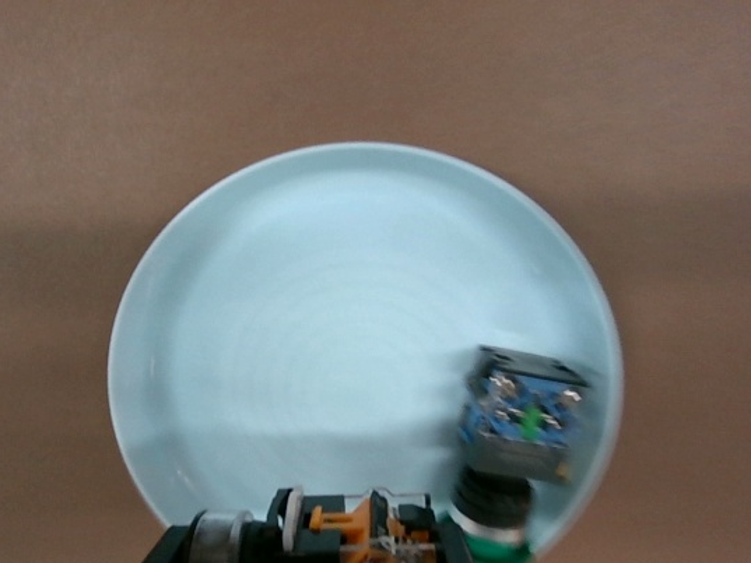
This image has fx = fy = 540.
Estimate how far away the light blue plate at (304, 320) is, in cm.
18.9
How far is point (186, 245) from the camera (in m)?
0.188
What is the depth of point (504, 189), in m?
0.171
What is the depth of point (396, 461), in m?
0.218
